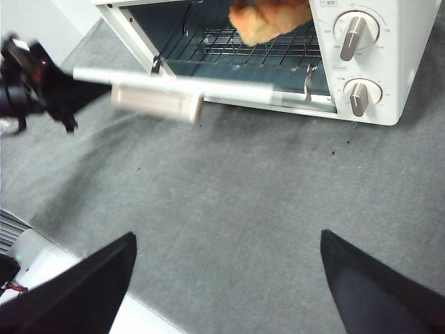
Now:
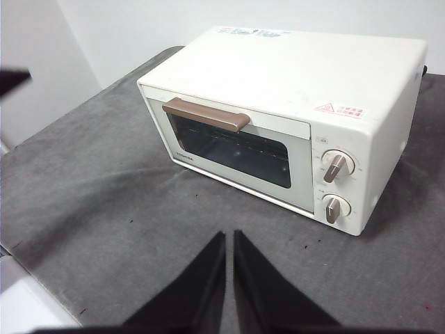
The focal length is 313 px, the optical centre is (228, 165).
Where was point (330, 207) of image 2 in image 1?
[355, 95]
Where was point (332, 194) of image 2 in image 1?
[355, 79]
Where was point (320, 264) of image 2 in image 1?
[353, 168]
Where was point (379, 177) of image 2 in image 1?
[413, 42]
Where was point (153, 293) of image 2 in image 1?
[175, 237]
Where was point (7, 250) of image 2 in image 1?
[26, 223]
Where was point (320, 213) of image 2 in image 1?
[344, 108]
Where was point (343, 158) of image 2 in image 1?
[362, 20]
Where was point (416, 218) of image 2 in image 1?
out of view
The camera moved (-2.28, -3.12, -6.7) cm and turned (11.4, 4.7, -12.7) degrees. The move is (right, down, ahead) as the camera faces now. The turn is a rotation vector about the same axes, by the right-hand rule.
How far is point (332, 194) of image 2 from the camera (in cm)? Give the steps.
In image 1: (355, 79)
Lens distortion: small
Without the rotation = (355, 79) rotated by (-11.4, -4.7, 12.7) degrees = (332, 170)
Shift in y = 170 - 194 = -24 px
Pixels from centre = 170 - 165 = 5 px
Depth = (focal length × move down - pixels from centre × move ahead) / shift = (313 × (-3.12) - 5 × (-6.7)) / (-24) = (-976.56 - (-33.5)) / (-24) = -943.06 / (-24) = 39.3 cm
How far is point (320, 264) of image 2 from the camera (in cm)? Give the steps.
In image 1: (353, 168)
Lens distortion: small
Without the rotation = (353, 168) rotated by (-11.4, -4.7, 12.7) degrees = (317, 255)
Shift in y = 255 - 264 = -9 px, too small to triangulate
Depth by eye ≈ 43.0 cm
